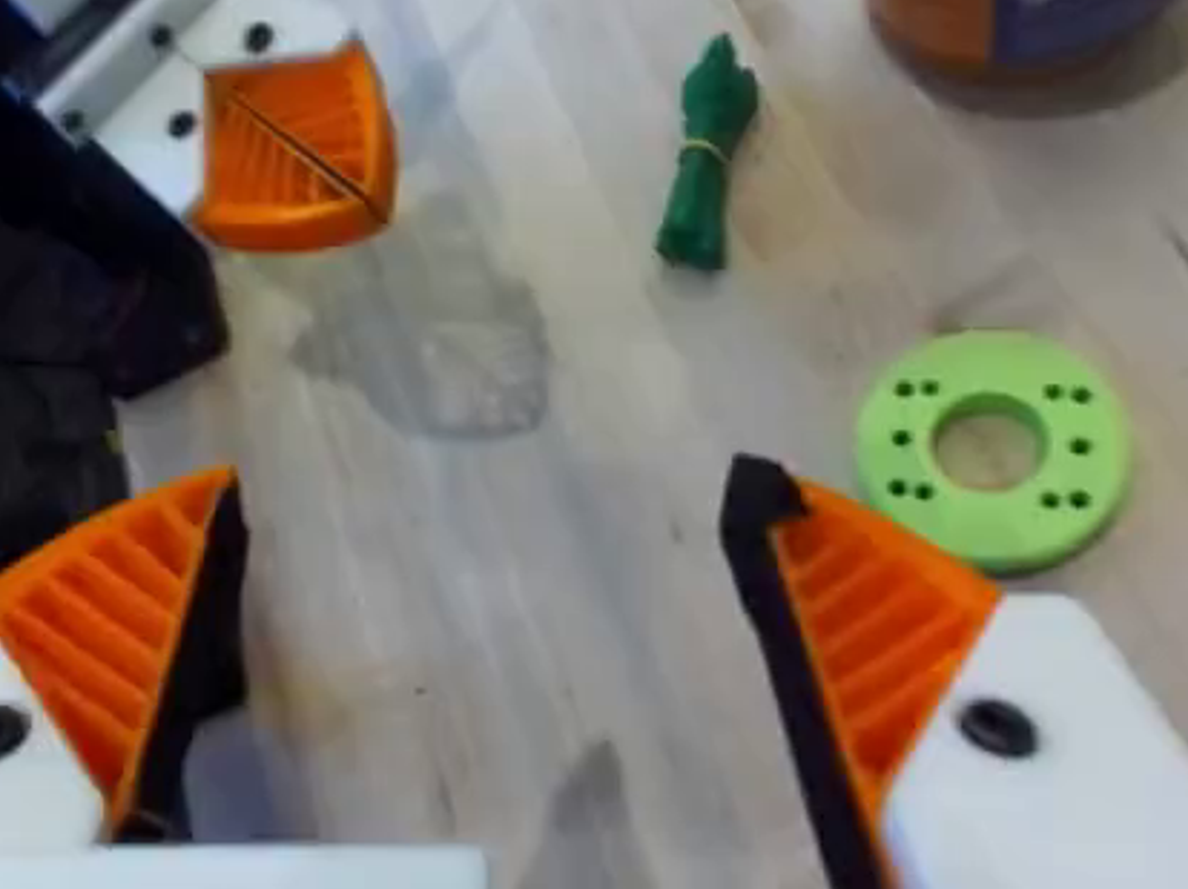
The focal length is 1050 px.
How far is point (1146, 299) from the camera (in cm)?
38.6
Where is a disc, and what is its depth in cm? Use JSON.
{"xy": [988, 451], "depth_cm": 38.3}
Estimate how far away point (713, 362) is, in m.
0.436
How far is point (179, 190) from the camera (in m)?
0.326
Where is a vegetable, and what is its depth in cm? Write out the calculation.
Position in the image: (704, 159)
Edges: (684, 265), (731, 40)
Size in the image = √((731 - 684)² + (265 - 40)²) = 230 px
Real size ≈ 10.0 cm
Distance from the camera = focal length · real size / size in the image = 1050 · 10.0 / 230 = 45.7 cm
